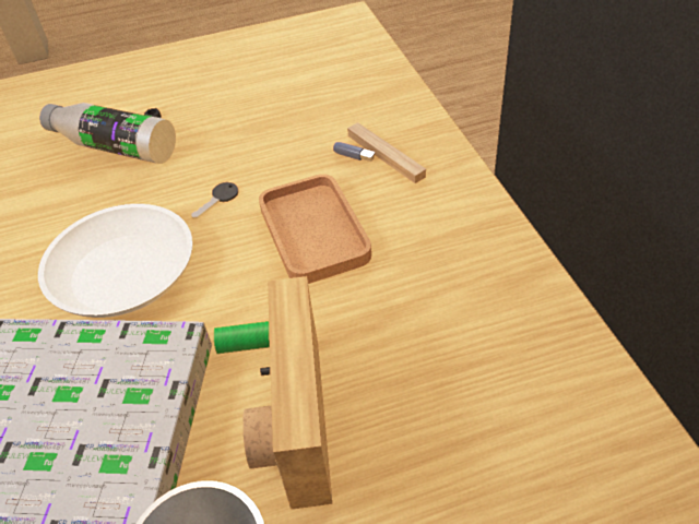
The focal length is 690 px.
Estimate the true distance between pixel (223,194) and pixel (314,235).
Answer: About 112 mm
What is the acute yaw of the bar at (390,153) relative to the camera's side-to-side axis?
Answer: About 52 degrees
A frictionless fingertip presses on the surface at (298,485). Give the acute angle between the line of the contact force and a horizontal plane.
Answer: About 0 degrees
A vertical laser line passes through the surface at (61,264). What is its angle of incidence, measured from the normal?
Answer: About 47 degrees
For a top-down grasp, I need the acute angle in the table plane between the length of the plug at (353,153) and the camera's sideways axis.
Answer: About 29 degrees
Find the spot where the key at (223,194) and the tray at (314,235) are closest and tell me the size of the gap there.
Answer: About 31 mm
